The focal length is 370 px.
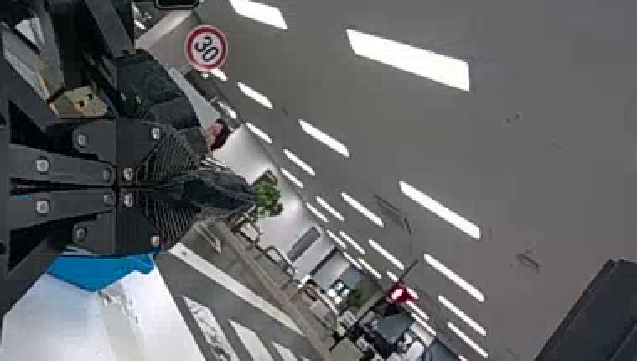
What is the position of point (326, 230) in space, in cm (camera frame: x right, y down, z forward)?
(17.4, 119.5, 863.4)

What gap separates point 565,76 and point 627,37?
37.9 centimetres

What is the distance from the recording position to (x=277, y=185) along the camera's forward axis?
8621mm

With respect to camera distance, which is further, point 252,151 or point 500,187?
point 252,151

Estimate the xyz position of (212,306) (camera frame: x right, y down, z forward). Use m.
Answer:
(-1.074, 1.269, 3.631)

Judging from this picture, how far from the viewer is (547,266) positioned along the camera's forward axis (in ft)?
12.26

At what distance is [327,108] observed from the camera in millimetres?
4956

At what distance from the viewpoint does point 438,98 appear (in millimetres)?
3108

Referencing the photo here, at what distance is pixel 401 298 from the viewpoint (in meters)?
7.25

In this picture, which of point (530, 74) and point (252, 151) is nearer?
point (530, 74)

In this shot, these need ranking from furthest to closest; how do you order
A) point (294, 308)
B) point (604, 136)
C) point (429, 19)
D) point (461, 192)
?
point (294, 308)
point (461, 192)
point (429, 19)
point (604, 136)

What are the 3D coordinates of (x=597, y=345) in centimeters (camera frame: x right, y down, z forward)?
(98.9, 58.4, 128.6)

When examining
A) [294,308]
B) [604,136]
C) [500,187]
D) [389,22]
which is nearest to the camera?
[604,136]

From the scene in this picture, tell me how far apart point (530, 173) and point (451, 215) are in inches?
63.34

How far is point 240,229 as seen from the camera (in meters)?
8.31

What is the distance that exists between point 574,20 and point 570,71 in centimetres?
30.3

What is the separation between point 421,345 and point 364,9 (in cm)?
798.8

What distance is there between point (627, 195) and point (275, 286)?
603.7 cm

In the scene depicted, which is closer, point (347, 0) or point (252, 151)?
point (347, 0)

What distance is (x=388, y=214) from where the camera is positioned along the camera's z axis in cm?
609.4

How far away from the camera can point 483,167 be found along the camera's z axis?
3.33 metres

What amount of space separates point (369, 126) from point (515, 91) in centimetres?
211.3

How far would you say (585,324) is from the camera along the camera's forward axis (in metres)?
1.35
